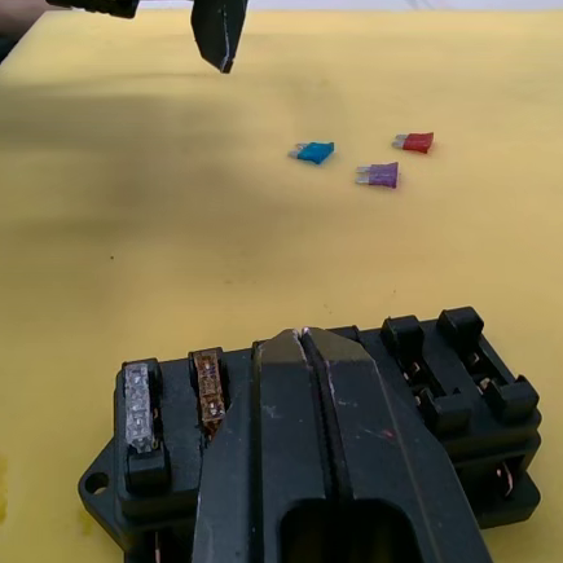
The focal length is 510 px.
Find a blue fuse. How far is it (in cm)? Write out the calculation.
Position in the image: (312, 152)
Opposite edges: (289, 153), (330, 153)
Size in pixels = 330 − 289 = 41 px
Actual size ≈ 2.0 cm
Distance from the camera = focal length × actual size ÷ size in pixels = 510 × 2.0 ÷ 41 = 24.9 cm
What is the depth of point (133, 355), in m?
0.152
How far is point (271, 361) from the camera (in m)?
0.083
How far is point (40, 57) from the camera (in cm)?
36.4
